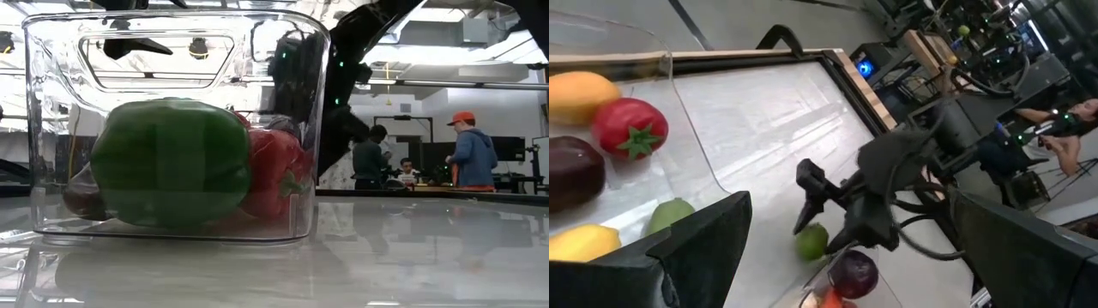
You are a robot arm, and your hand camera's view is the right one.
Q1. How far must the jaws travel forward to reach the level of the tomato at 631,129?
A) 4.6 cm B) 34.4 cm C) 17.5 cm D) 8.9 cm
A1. C

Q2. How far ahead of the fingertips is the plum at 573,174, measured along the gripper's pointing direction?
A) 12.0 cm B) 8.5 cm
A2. A

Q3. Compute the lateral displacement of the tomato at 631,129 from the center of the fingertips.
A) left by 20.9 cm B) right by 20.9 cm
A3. A

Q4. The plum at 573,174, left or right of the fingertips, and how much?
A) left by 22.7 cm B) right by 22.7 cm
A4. A

